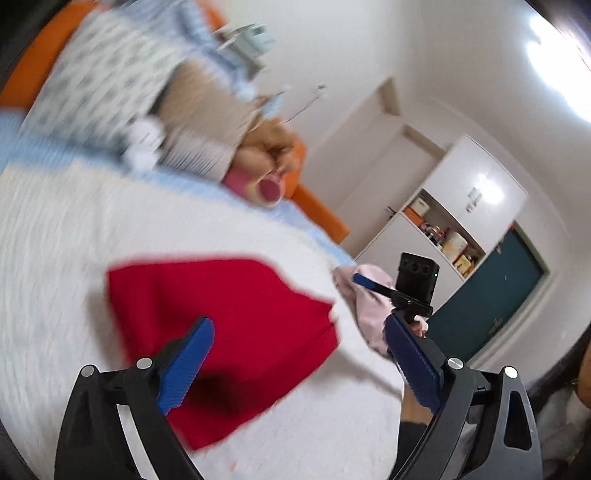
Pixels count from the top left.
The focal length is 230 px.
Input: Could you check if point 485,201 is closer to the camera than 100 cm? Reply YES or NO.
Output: NO
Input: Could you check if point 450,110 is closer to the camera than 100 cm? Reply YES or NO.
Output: NO
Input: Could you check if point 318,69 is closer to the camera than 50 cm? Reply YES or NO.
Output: NO
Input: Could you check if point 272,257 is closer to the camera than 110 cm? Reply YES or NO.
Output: YES
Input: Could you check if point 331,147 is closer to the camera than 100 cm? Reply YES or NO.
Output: NO
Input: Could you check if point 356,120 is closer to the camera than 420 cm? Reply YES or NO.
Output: YES
